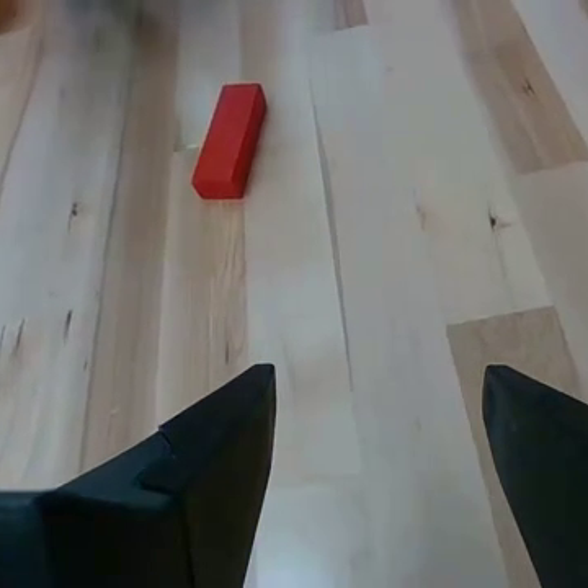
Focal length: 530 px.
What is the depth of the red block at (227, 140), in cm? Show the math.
Real size ≈ 2.9 cm
Edge pixels: (205, 134), (257, 149)
Size in the image = √((257 - 205)² + (149 - 134)²) = 54 px
Depth = focal length · real size / size in the image = 530 · 2.9 / 54 = 28.5 cm
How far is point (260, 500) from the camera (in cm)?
9.1
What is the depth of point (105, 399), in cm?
23.8
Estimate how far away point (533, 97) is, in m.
0.283
